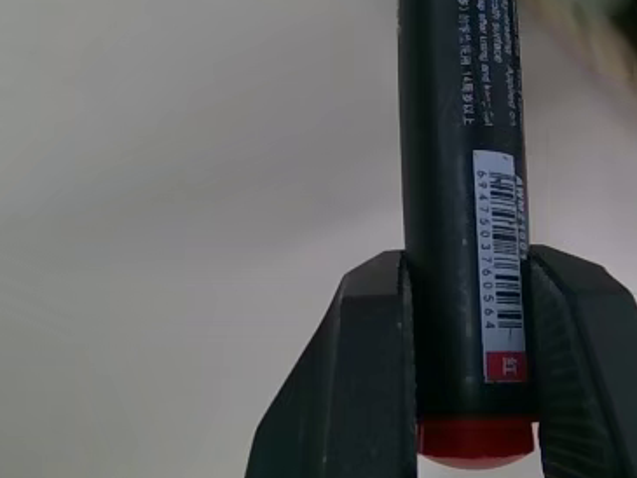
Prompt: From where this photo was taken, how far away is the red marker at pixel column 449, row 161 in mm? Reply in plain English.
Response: The distance between the camera and the red marker at pixel column 449, row 161 comes out to 88 mm.

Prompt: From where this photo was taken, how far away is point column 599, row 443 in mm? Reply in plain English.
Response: The distance between the camera and point column 599, row 443 comes out to 60 mm.

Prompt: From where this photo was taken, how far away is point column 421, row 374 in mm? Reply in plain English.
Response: The distance between the camera and point column 421, row 374 comes out to 85 mm.

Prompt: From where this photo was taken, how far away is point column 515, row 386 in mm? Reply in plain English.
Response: The distance between the camera and point column 515, row 386 comes out to 82 mm.

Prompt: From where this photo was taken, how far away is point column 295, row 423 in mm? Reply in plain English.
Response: The distance between the camera and point column 295, row 423 comes out to 65 mm.

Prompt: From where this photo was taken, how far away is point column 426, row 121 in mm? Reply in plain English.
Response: The distance between the camera and point column 426, row 121 comes out to 90 mm.

